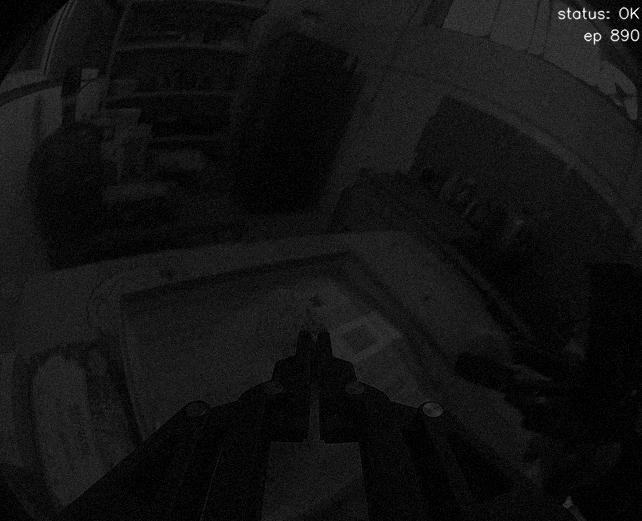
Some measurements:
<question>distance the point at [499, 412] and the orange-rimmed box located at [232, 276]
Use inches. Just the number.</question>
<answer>15.6</answer>
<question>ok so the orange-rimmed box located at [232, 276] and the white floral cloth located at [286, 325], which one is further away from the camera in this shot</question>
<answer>orange-rimmed box</answer>
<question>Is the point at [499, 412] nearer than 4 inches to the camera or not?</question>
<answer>No</answer>
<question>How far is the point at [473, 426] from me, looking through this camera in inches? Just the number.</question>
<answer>8.5</answer>
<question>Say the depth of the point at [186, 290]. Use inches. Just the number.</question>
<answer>8.9</answer>
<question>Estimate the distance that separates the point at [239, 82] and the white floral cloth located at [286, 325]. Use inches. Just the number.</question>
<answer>77.7</answer>
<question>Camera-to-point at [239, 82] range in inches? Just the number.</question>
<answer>53.5</answer>
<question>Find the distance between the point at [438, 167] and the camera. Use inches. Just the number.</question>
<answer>50.9</answer>
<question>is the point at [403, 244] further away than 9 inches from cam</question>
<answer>Yes</answer>
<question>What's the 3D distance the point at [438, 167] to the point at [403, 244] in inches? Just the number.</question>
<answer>44.9</answer>
